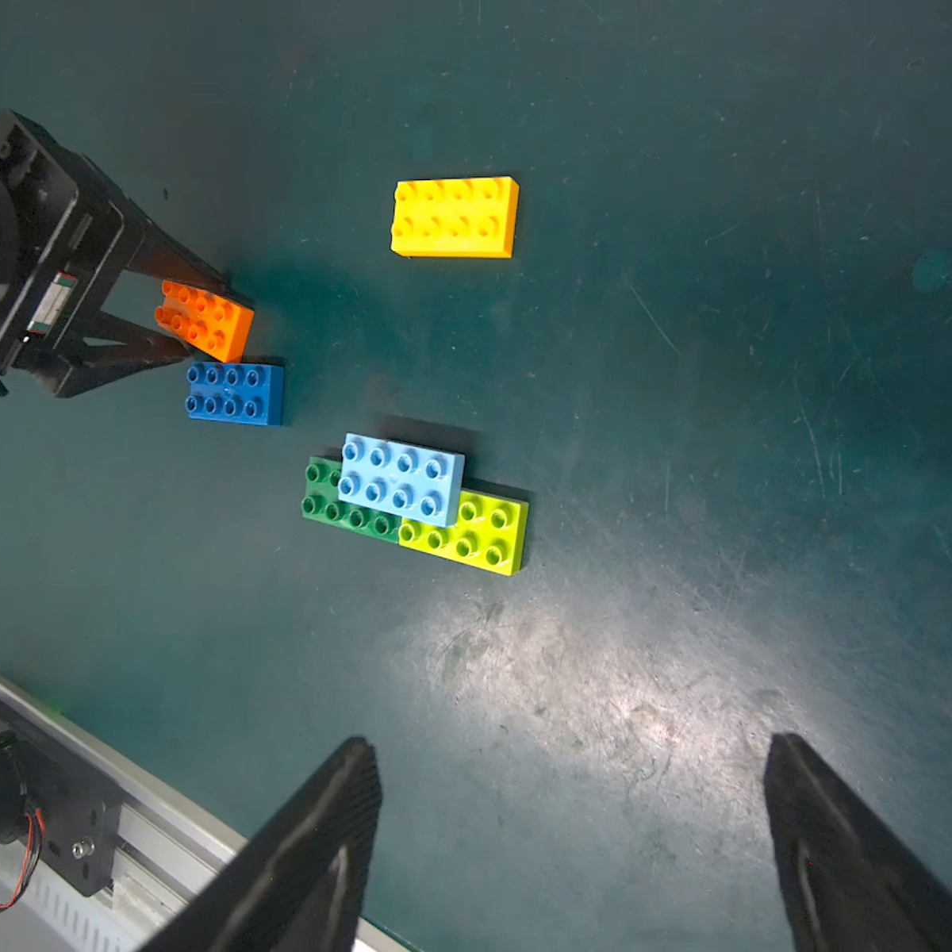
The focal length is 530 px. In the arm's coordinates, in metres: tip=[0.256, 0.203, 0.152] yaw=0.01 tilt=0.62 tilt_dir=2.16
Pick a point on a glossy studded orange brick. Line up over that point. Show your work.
Glossy studded orange brick: at (205, 320)
Going straight down, the gripper lands at: (675, 612)
Error right in the image ≈ -0.264 m
Error up in the image ≈ 0.141 m
Image right, in the arm's axes = (cos(yaw), sin(yaw)) = (cos(0.01), sin(0.01)) = (1.000, 0.010)
Image up, in the arm's axes = (-sin(yaw), cos(yaw)) = (-0.010, 1.000)
Move = error right * image right + error up * image up = -0.264 * (1.000, 0.010) + 0.141 * (-0.010, 1.000) = (-0.265, 0.138) m
New position = tip + move = (0.256, 0.203) + (-0.265, 0.138) = (-0.009, 0.341) m
Length of the move = sqrt((-0.265)^2 + 0.138^2) = 0.299 m
Lined up already (within 0.02 m)? 0.299 >= 0.02, so no
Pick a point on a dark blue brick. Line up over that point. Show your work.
Dark blue brick: at (233, 393)
Going straight down, the gripper lands at: (675, 612)
Error right in the image ≈ -0.254 m
Error up in the image ≈ 0.103 m
Image right, in the arm's axes = (cos(yaw), sin(yaw)) = (cos(0.01), sin(0.01)) = (1.000, 0.010)
Image up, in the arm's axes = (-sin(yaw), cos(yaw)) = (-0.010, 1.000)
Move = error right * image right + error up * image up = -0.254 * (1.000, 0.010) + 0.103 * (-0.010, 1.000) = (-0.255, 0.100) m
New position = tip + move = (0.256, 0.203) + (-0.255, 0.100) = (0.001, 0.303) m
Length of the move = sqrt((-0.255)^2 + 0.100^2) = 0.274 m
Lined up already (within 0.02 m)? 0.274 >= 0.02, so no
